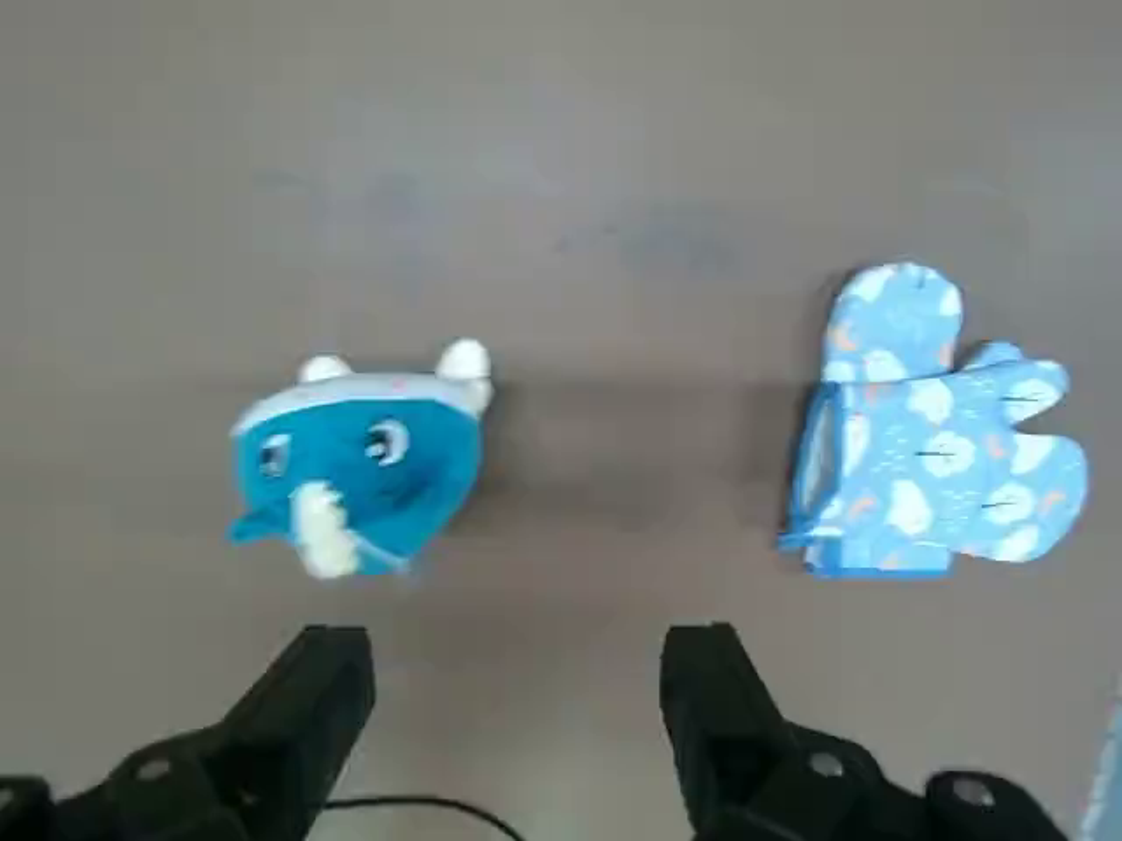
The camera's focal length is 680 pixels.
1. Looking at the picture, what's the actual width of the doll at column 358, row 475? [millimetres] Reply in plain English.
Measured across, the doll at column 358, row 475 comes to 139mm.
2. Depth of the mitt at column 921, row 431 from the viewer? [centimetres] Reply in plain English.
The mitt at column 921, row 431 is at a depth of 52.3cm.
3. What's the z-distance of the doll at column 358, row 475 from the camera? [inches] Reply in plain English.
From where the picture was taken, the doll at column 358, row 475 is about 13.7in away.
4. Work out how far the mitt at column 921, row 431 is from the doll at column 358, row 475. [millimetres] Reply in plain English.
The estimated distance from the doll at column 358, row 475 to the mitt at column 921, row 431 is 421mm.
